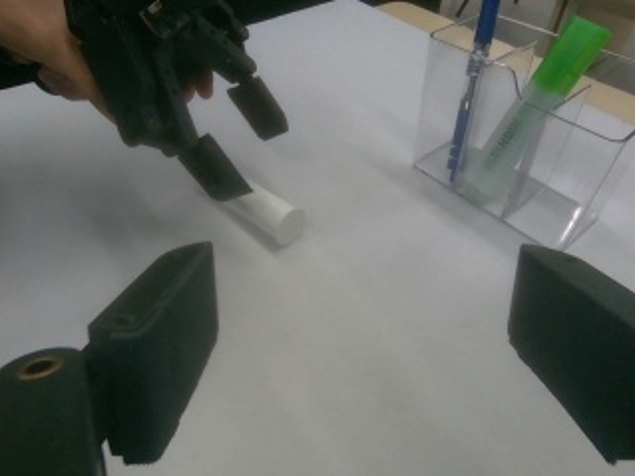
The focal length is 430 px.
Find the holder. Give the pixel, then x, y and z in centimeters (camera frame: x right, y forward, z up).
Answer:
[600,150], at (14.5, 21.8, 4.5)

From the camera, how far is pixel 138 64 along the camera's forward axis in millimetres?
203

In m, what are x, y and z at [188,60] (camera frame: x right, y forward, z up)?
(-0.078, 0.260, 0.106)

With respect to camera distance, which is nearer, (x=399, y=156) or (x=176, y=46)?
(x=176, y=46)

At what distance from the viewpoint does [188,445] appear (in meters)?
0.20

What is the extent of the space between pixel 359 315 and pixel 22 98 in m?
0.41

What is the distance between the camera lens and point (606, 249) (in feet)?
0.90

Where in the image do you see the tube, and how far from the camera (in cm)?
(265, 216), 27.7 cm

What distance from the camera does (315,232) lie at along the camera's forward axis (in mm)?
294

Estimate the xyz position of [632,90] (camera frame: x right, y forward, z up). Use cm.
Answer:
(18.0, 24.3, 8.4)

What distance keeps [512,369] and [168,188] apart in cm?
26.2

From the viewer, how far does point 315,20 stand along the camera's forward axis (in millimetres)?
546

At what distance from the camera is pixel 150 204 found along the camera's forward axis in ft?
1.04

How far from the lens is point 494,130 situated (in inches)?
10.30

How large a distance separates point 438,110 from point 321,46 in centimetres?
25.6

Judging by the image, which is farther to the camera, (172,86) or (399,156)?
(399,156)

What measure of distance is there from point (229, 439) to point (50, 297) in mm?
146

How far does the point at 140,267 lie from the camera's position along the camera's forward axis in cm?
27.7

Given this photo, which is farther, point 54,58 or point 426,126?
point 426,126
